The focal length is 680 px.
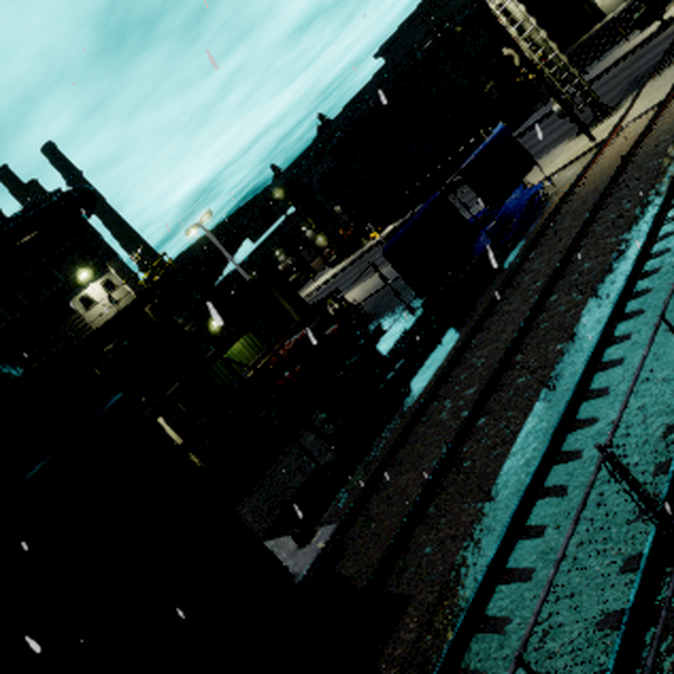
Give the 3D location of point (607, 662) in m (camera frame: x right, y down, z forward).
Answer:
(2.48, 3.11, 6.92)

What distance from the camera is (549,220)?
75.2 ft

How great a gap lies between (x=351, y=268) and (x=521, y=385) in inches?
1885

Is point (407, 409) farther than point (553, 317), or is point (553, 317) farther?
point (407, 409)

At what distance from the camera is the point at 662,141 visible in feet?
73.0

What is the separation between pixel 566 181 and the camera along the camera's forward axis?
90.3 ft

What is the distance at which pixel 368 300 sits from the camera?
37727mm

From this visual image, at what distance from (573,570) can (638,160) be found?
16.7 m

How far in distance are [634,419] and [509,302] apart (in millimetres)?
8867

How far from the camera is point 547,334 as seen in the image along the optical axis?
15244mm

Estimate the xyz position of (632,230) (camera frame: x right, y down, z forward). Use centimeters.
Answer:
(654, -236, 1738)

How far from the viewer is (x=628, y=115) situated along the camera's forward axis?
1140 inches

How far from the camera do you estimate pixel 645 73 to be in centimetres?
3643

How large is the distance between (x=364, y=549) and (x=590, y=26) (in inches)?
2459

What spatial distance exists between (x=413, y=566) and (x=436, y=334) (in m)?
11.1

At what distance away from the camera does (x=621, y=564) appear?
7947 mm

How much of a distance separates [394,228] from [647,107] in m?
33.6

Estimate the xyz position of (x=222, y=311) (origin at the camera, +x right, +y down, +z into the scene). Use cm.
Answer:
(-463, -93, 2651)

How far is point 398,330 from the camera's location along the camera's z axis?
86.3 feet
